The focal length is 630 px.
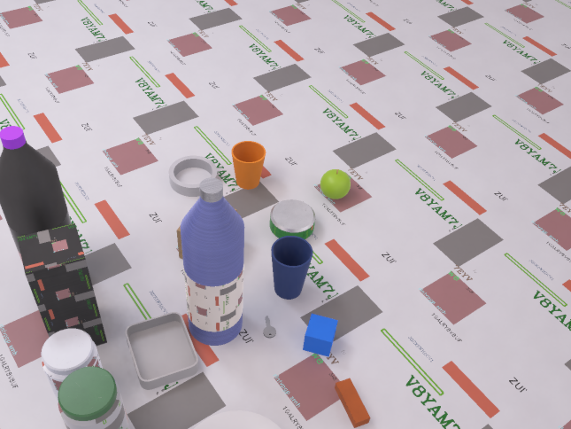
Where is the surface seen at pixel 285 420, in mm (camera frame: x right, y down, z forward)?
(0, 305, 932)

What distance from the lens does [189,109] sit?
143.8 cm

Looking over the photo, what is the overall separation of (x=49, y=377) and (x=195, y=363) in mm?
209

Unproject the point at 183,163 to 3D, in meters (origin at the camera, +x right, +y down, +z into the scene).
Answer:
(-0.205, -0.103, 1.287)

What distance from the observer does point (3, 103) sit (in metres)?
1.41

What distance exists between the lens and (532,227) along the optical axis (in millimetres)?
1246

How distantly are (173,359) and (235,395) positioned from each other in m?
0.12

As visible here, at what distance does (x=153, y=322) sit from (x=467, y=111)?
91.1cm

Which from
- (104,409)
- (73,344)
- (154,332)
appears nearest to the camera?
(104,409)

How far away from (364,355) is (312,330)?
0.330 ft

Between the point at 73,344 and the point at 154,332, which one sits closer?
the point at 73,344

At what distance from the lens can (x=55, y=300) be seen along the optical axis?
891 mm

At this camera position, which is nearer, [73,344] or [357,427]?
[73,344]

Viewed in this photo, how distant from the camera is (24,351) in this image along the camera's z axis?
987 millimetres

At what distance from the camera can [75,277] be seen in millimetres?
876

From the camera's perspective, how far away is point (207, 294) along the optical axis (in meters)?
0.92

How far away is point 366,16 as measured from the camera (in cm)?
178.7
